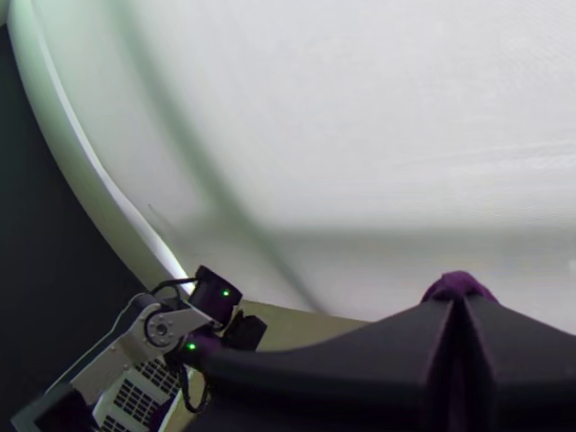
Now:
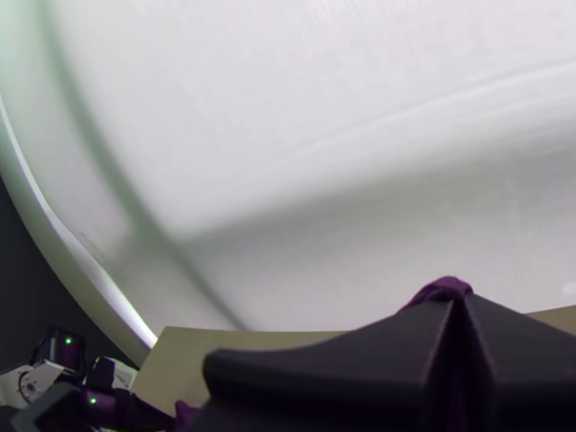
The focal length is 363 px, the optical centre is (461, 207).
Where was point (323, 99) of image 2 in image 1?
[466, 160]
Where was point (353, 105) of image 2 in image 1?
[492, 170]
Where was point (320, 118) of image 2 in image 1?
[459, 173]
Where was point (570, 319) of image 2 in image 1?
out of view
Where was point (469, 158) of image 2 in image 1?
[572, 222]
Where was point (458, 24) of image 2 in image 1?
out of view
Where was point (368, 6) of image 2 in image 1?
[526, 101]
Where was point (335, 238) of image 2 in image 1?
[442, 257]
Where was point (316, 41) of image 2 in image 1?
[472, 115]
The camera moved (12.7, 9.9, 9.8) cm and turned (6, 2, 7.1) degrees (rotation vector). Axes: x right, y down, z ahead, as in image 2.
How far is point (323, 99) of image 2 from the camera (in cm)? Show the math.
Match in image 1: (466, 160)
Lens distortion: too large to triangulate
Depth by eye ≈ 33.8 cm
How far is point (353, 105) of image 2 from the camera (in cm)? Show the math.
Match in image 1: (492, 170)
Lens distortion: too large to triangulate
Depth by eye ≈ 34.1 cm
